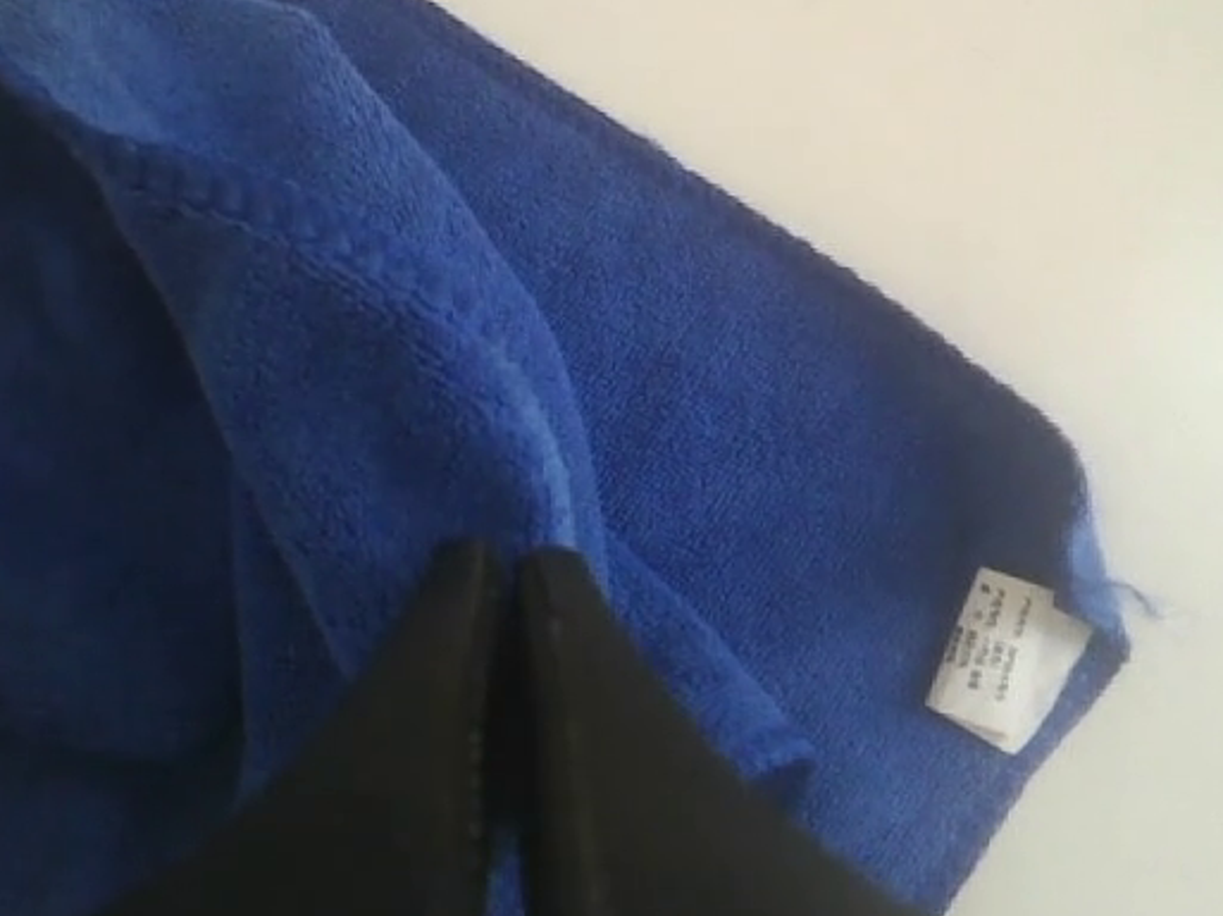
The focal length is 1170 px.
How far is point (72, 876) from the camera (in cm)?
18.0
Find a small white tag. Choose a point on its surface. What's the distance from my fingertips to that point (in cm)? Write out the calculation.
Where the fingertips would meet: pixel (497, 638), depth ≈ 12.0 cm
Small white tag: pixel (1012, 654), depth ≈ 21.0 cm
Ahead = object depth - fingertip depth = 21.0 - 12.0 = 9.0 cm
Right of the fingertips ≈ 9.1 cm
Down from the fingertips ≈ 2.6 cm
Distance = sqrt(ahead^2 + right^2 + down^2) = sqrt(9.0^2 + 9.1^2 + 2.6^2) = 13.1 cm
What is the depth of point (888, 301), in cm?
22.2
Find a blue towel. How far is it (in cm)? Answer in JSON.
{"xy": [189, 285], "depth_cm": 13.8}
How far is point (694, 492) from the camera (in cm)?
21.6
